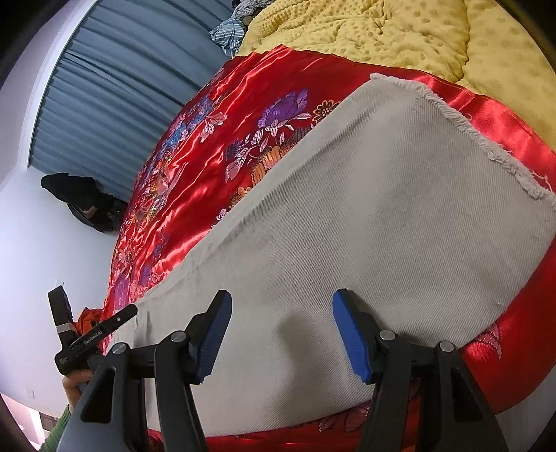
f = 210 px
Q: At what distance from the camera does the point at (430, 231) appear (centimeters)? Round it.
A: 8 centimeters
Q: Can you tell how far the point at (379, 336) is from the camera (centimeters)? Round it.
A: 7 centimeters
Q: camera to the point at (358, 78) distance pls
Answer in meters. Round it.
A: 0.15 meters
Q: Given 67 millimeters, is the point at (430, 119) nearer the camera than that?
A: No
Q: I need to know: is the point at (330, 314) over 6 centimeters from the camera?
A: Yes
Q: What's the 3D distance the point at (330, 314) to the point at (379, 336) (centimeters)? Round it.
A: 4 centimeters
